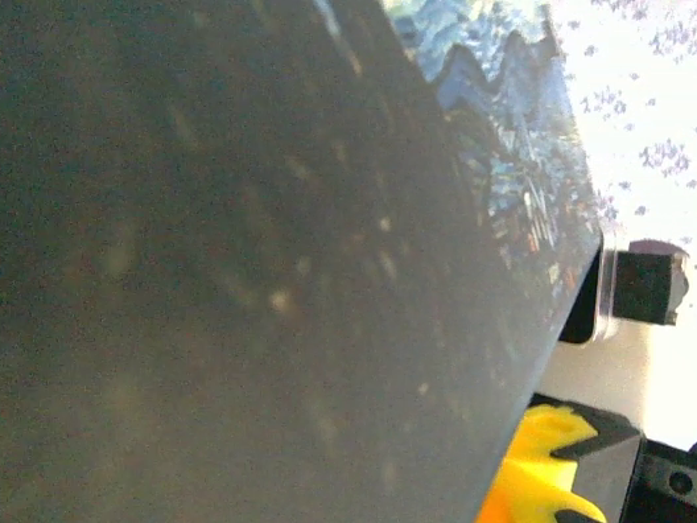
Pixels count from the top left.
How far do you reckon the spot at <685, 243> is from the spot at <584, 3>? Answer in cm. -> The distance is about 27.9 centimetres.
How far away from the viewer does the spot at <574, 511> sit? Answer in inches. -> 2.4 inches.
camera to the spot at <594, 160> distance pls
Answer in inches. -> Approximately 22.3 inches.
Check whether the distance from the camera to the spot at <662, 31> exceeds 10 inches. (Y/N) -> Y
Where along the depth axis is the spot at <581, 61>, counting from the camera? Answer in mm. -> Close to 559 millimetres.
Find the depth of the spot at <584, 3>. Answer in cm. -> 55.1 centimetres.
